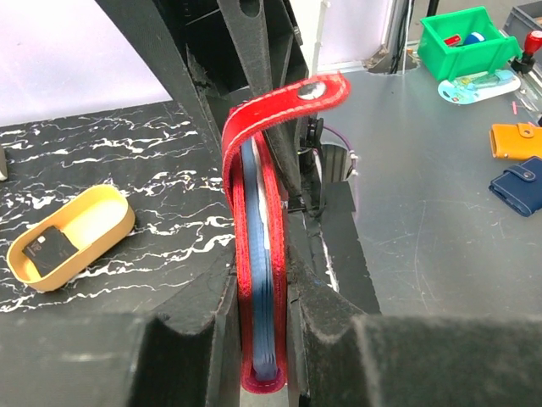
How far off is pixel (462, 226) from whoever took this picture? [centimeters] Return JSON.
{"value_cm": 56.5}
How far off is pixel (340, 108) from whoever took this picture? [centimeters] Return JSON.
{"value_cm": 74.3}
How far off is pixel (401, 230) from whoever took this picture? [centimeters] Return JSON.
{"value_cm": 56.8}
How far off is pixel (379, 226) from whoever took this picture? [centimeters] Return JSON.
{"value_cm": 57.5}
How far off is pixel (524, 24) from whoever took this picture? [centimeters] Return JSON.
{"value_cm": 191.9}
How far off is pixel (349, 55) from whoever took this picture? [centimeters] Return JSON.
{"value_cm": 81.8}
